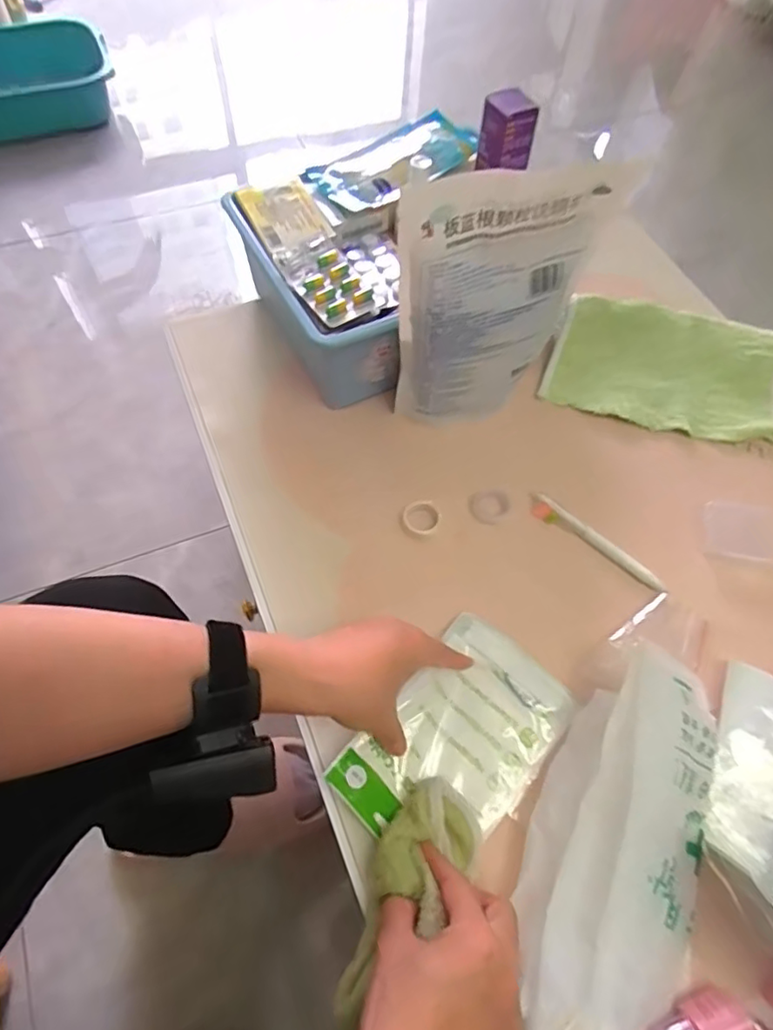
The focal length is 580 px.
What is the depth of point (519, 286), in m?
0.470
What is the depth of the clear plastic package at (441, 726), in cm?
43.0
